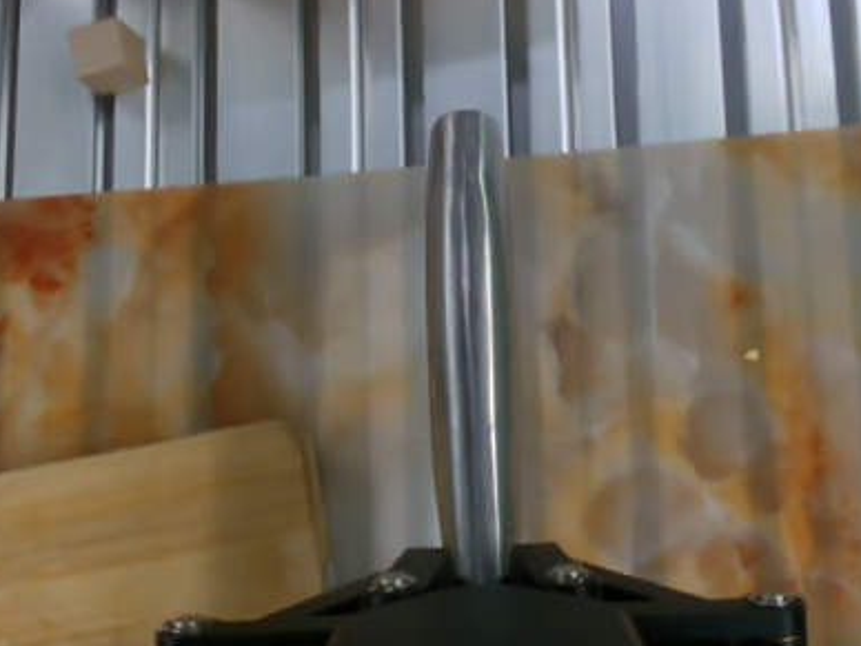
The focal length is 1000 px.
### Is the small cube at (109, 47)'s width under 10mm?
No

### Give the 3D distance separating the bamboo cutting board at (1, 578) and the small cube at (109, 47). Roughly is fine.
193mm

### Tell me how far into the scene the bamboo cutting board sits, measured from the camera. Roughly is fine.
348mm

